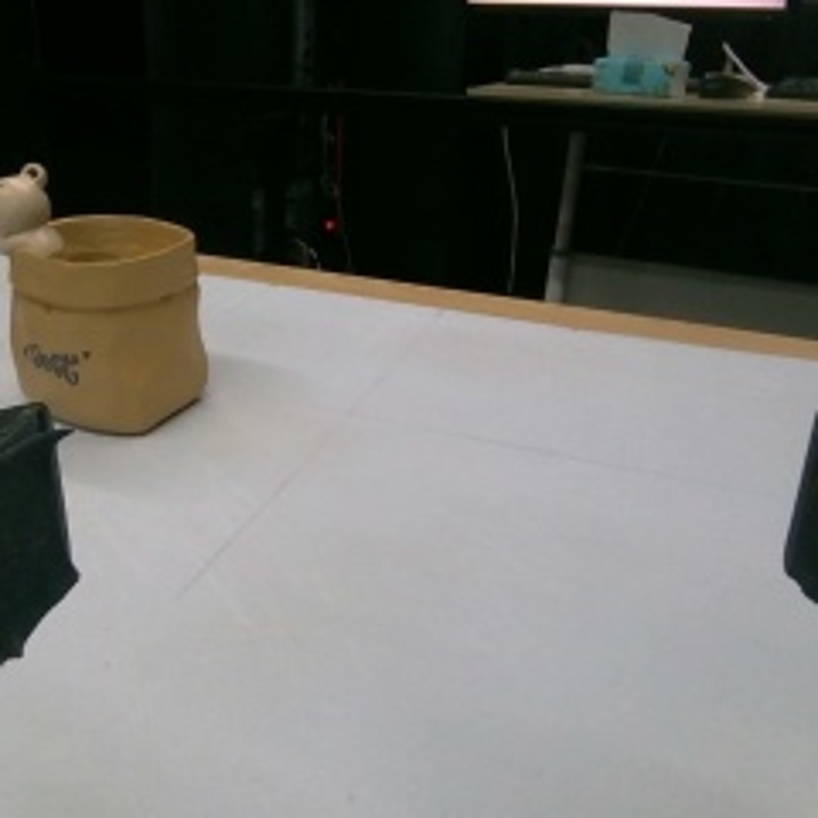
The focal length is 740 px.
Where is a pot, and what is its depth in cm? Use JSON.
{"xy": [107, 318], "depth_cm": 29.2}
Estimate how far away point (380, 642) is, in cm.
21.5
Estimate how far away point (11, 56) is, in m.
1.34
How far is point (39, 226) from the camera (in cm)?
29.8
